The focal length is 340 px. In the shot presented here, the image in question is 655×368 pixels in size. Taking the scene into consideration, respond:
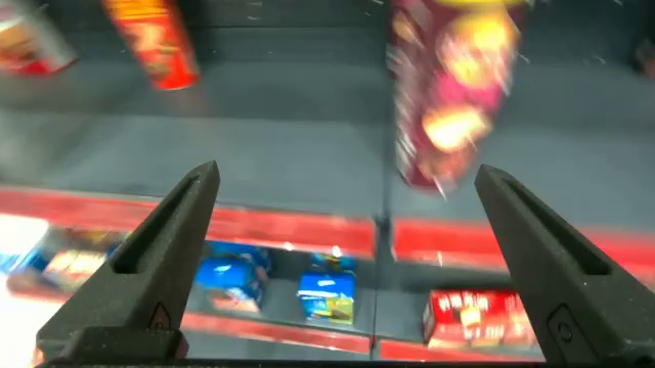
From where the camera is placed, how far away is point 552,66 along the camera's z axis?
20.13 inches

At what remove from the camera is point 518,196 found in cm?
10.3

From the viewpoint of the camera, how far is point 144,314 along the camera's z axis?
0.231 feet

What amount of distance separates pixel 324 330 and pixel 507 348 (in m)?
0.35

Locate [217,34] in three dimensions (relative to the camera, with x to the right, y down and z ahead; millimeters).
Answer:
(-176, -245, 551)

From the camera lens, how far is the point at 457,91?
292 millimetres

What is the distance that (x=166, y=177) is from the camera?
410 millimetres

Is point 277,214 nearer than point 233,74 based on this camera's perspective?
Yes

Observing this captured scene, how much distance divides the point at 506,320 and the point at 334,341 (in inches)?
12.52

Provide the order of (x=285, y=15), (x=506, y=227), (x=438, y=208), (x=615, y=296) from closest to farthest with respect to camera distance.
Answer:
(x=615, y=296)
(x=506, y=227)
(x=438, y=208)
(x=285, y=15)

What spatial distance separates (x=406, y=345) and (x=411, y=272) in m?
0.15

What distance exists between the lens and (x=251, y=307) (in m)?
0.63

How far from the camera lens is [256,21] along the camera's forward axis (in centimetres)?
52.7

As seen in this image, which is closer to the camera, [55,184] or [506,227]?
[506,227]

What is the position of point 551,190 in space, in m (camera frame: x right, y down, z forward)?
(0.260, 0.011, 0.373)

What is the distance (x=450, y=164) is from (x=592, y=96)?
0.27m

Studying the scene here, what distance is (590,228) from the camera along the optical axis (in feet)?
1.09

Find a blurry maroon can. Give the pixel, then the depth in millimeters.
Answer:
(449, 92), 294 millimeters
